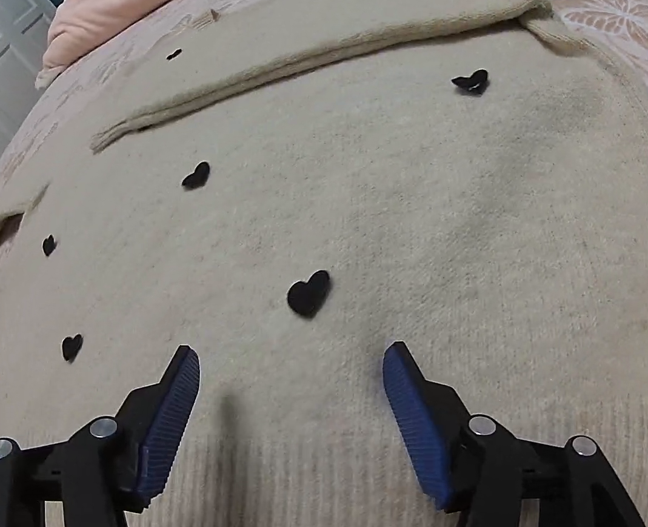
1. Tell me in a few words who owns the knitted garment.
Can't tell from the photo
2. How far off is the point at 582,69 from whoever took this picture, in millimeters? Number only.
148
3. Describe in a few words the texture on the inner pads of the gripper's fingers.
Fine ridges
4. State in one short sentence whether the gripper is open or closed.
The gripper is open.
5. I need to know: is the cream knit sweater at 408,216 nearer the camera than the point at 367,401 is?
no
